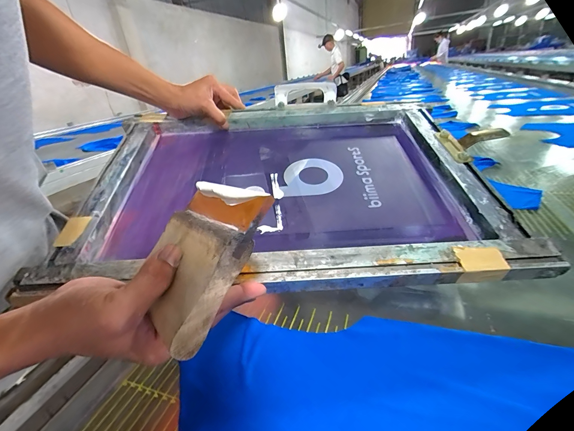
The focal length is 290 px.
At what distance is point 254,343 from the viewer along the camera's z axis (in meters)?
0.311

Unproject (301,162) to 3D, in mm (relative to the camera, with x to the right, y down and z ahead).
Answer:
(24, -86, 470)

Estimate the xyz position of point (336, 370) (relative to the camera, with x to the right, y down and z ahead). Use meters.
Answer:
(0.047, 0.148, 0.275)

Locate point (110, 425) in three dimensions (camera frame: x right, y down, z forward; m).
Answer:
(-0.157, 0.187, 0.252)

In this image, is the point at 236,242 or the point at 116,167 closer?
the point at 236,242

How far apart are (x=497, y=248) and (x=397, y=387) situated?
18.3 cm

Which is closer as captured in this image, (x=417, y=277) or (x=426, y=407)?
(x=426, y=407)

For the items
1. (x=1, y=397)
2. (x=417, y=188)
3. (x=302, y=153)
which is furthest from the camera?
(x=302, y=153)

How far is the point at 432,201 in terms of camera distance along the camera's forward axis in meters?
0.400

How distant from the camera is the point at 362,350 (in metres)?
0.291

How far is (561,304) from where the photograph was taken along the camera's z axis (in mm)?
330

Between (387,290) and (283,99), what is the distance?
387 millimetres

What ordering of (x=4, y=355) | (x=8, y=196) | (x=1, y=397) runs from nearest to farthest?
1. (x=4, y=355)
2. (x=8, y=196)
3. (x=1, y=397)

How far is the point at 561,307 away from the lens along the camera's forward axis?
326 millimetres

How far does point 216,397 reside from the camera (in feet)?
0.856

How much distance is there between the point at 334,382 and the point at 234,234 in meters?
0.176

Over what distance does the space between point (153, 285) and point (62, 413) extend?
0.603 feet

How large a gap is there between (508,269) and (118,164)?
521 millimetres

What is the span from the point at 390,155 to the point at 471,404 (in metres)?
0.363

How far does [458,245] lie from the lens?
317 mm

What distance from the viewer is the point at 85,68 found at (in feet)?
1.393

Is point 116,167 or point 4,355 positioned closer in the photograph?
point 4,355

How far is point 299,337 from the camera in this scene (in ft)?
1.022
